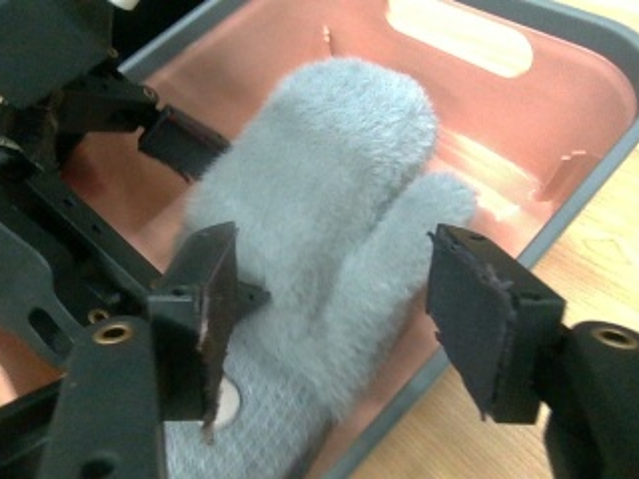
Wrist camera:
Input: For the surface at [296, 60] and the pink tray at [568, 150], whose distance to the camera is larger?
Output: The surface at [296, 60] is deeper.
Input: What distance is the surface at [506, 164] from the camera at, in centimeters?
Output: Maybe 24.4 centimeters.
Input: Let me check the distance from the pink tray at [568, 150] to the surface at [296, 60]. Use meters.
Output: ~0.161 meters
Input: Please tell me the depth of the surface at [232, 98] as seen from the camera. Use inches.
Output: Maybe 10.1 inches.
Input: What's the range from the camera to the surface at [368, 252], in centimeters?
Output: Close to 15.0 centimeters.
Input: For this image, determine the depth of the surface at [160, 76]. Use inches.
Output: That's 8.7 inches.
